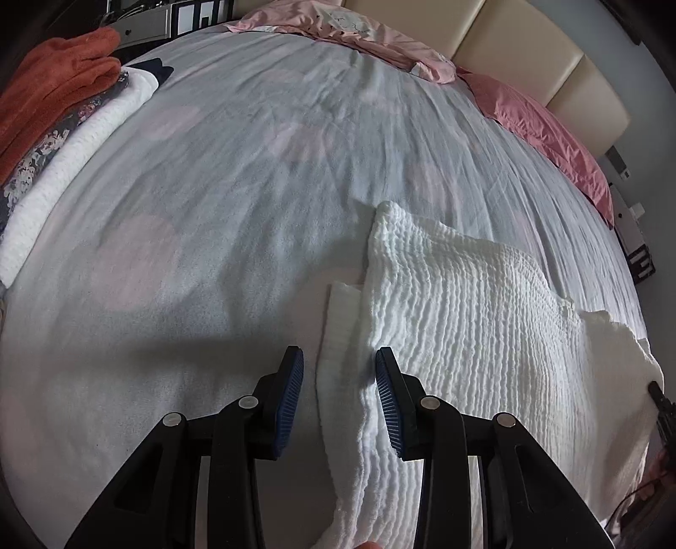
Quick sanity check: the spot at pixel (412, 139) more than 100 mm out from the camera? yes
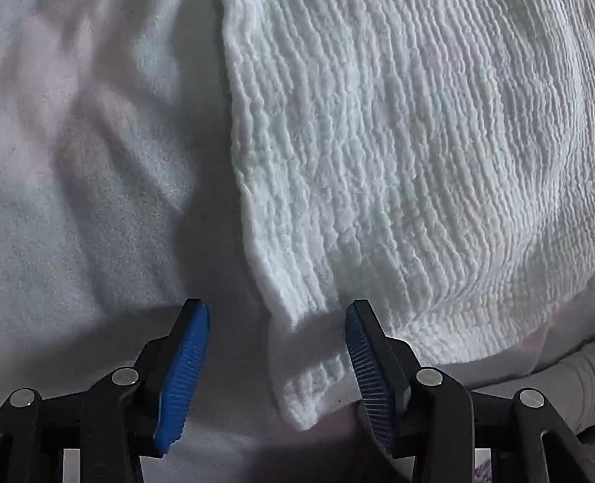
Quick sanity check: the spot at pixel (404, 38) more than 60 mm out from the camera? yes
